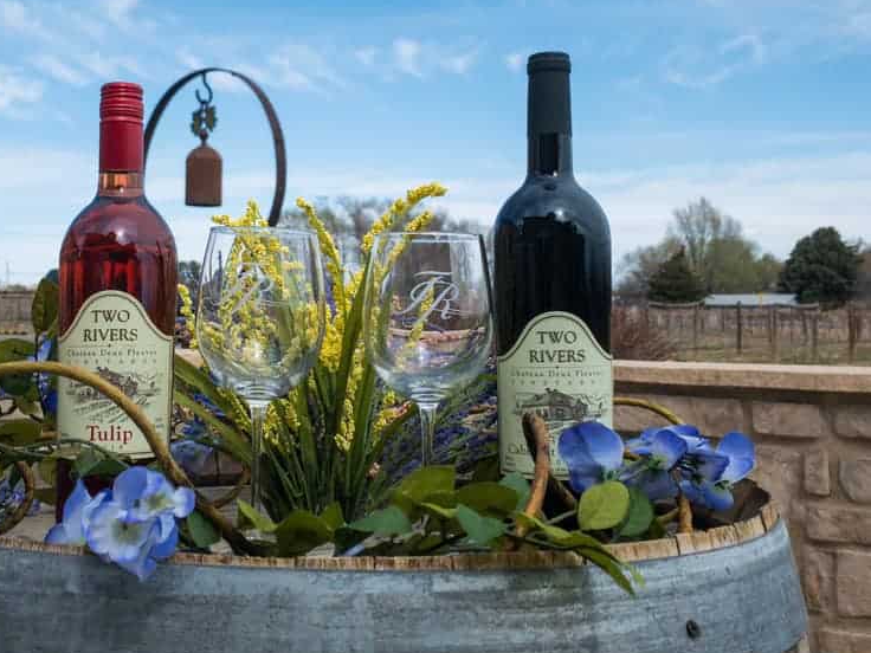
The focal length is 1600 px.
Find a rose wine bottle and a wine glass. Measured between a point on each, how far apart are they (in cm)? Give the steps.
Rose wine bottle: at (117, 297), depth ≈ 104.6 cm
Wine glass: at (259, 316), depth ≈ 105.1 cm
Offset across the image ≈ 9.4 cm
Depth offset = 105.1 - 104.6 = 0.5 cm
Distance = √(offset across the image² + depth offset²) = √(9.4² + 0.5²) = 9.4 cm
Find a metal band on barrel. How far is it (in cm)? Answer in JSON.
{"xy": [310, 628], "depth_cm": 86.6}
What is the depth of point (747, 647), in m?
0.939
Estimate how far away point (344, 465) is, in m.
1.184
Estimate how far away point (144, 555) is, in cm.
87.1
